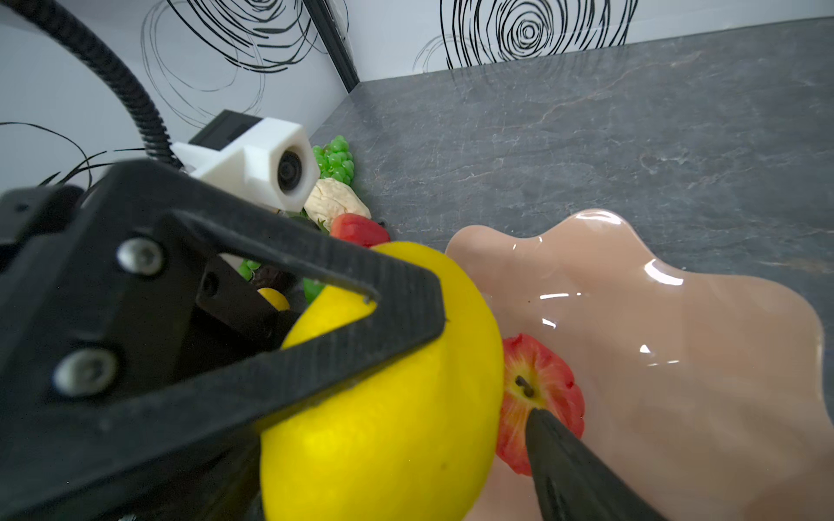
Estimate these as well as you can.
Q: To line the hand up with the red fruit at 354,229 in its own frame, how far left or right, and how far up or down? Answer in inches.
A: Left 2.3 in, down 1.4 in.
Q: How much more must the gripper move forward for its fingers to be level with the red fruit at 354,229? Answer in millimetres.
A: Roughly 257 mm.
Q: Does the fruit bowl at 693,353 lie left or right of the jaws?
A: Right.
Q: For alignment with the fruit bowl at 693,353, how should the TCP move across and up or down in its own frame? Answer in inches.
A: Right 6.8 in, down 1.5 in.
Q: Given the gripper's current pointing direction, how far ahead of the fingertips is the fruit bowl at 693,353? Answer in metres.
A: Roughly 0.069 m.
